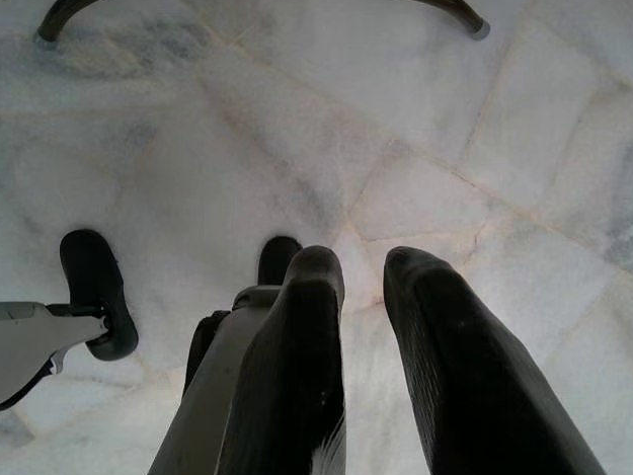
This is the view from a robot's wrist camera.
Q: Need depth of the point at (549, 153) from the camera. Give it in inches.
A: About 25.5 inches.
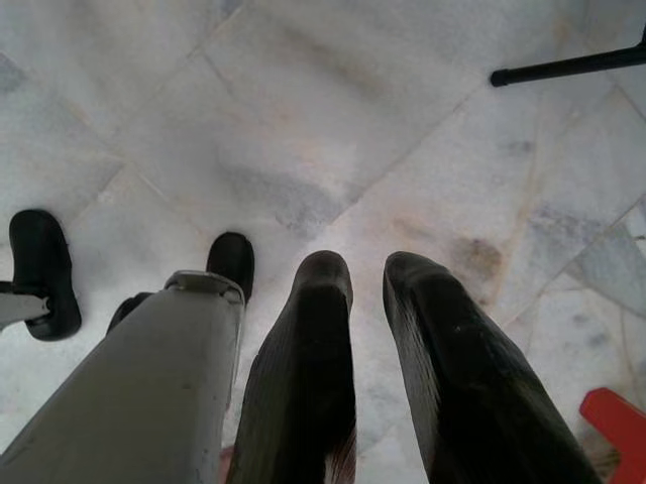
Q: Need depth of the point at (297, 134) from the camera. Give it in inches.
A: About 25.0 inches.
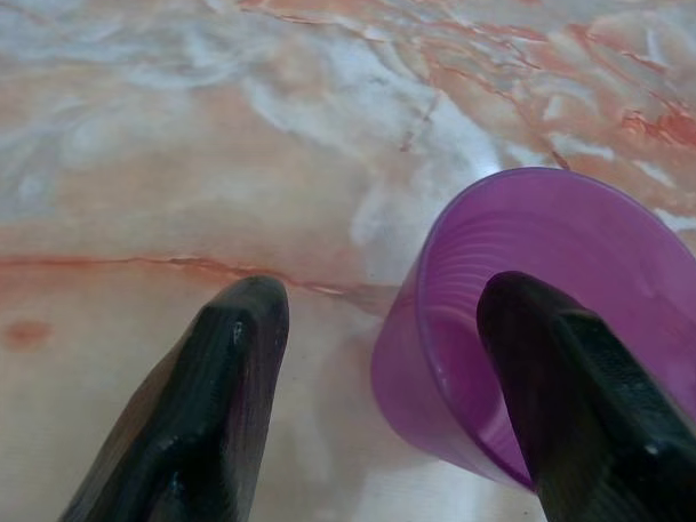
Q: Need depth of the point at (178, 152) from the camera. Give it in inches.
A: About 7.6 inches.
